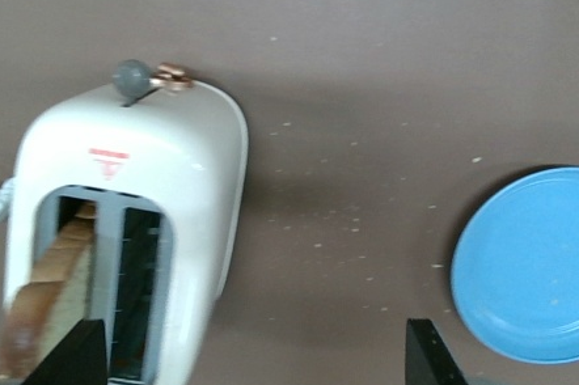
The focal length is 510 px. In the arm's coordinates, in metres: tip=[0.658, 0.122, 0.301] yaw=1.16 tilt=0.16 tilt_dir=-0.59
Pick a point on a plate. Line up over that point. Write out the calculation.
Plate: at (561, 266)
Spot straight below the gripper: (287, 124)
Error right in the image ≈ 0.262 m
Error up in the image ≈ -0.142 m
Image right, in the arm's axes = (cos(yaw), sin(yaw)) = (cos(1.16), sin(1.16)) = (0.399, 0.917)
Image up, in the arm's axes = (-sin(yaw), cos(yaw)) = (-0.917, 0.399)
Move = error right · image right + error up · image up = 0.262 · (0.399, 0.917) + (-0.142) · (-0.917, 0.399) = (0.235, 0.184) m
Goal = tip + move = (0.658, 0.122) + (0.235, 0.184) = (0.893, 0.306) m
Length of the move = √(0.235² + 0.184²) = 0.298 m
Lined up before moving (within 0.02 m)? 0.298 ≥ 0.02, so no
